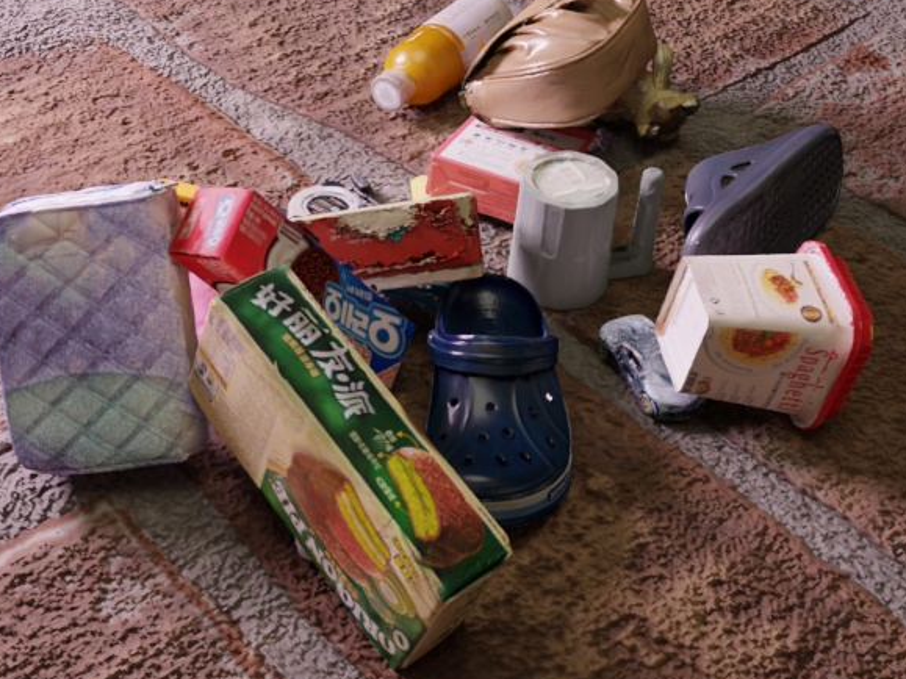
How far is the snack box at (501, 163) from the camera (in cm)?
127.4
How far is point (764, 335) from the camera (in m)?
0.998
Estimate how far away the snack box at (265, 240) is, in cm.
101.0
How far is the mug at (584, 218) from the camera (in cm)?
116.6
